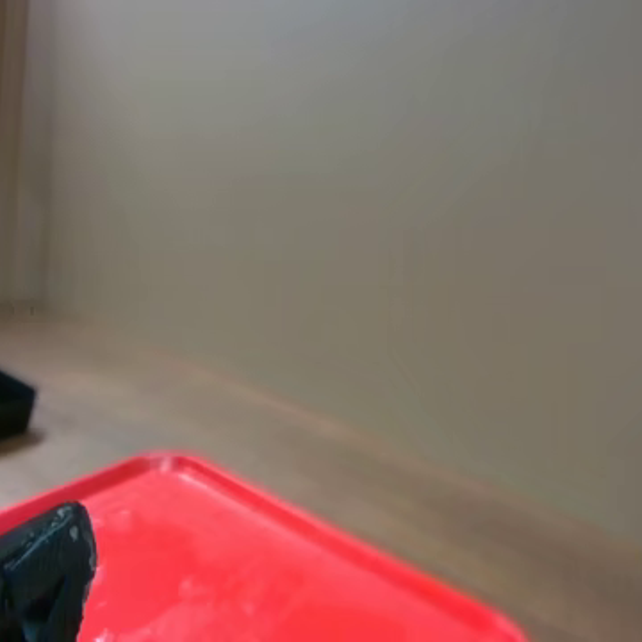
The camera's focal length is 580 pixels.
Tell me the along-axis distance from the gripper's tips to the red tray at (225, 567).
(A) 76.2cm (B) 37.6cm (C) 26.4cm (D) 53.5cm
C
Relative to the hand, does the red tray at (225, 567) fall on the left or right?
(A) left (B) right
A
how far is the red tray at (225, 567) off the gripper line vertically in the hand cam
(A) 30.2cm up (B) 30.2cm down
B
